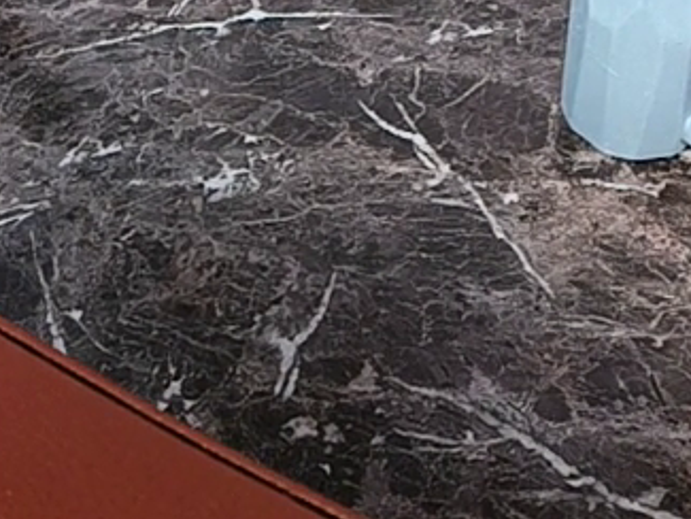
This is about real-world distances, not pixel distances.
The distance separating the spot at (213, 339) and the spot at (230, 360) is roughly 16 millimeters.
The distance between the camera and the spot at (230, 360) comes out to 341 millimeters.
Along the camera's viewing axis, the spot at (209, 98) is 458 millimeters out.
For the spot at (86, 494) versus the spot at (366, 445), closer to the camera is the spot at (86, 494).
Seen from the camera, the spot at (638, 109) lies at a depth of 350 millimeters.
